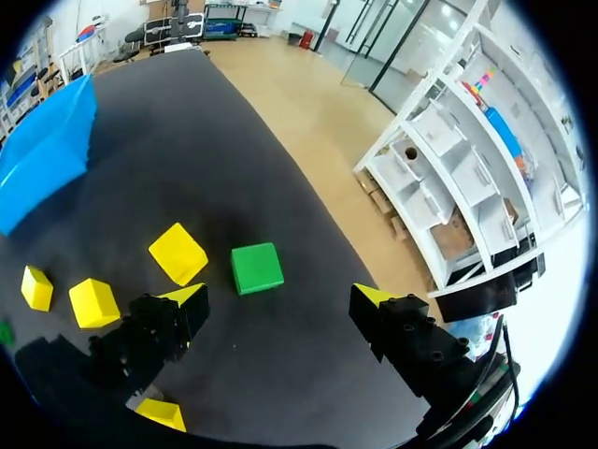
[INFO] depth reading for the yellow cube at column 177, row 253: 4 inches
